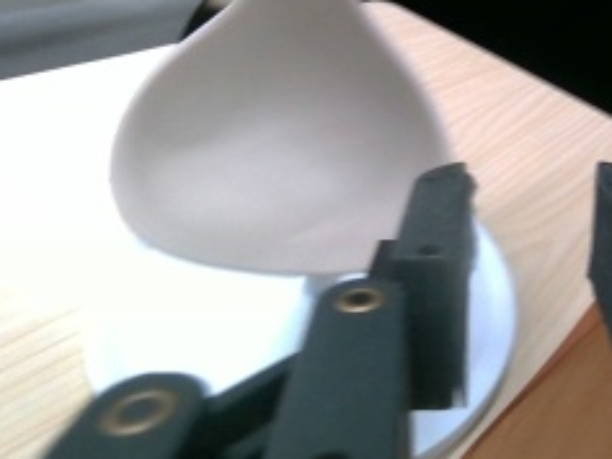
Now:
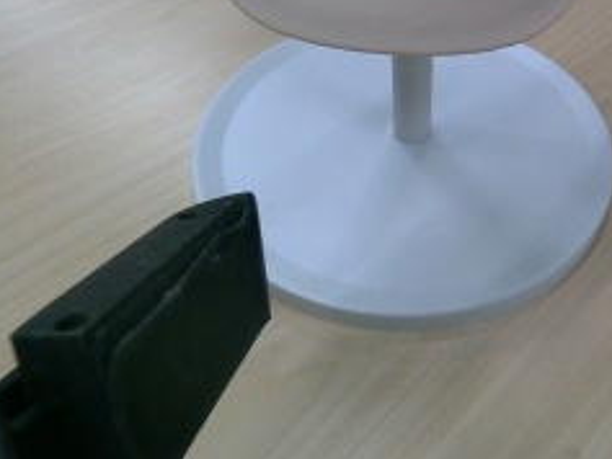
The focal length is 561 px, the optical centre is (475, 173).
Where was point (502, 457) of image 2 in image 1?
out of view
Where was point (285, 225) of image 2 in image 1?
hidden
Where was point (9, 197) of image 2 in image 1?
out of view
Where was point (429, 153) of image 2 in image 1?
hidden
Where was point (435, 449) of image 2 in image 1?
out of view
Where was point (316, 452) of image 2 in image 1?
out of view
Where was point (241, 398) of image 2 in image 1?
out of view
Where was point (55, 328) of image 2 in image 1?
on the gripper
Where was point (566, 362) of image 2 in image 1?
out of view
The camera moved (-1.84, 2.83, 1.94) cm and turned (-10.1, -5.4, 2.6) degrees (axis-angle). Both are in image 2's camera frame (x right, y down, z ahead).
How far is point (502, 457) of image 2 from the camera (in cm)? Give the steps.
Same point in image 1: out of view, so can't triangulate
Depth ≈ 19.4 cm
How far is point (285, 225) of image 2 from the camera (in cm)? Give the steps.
Same point in image 1: hidden, so can't triangulate
Depth ≈ 23.7 cm
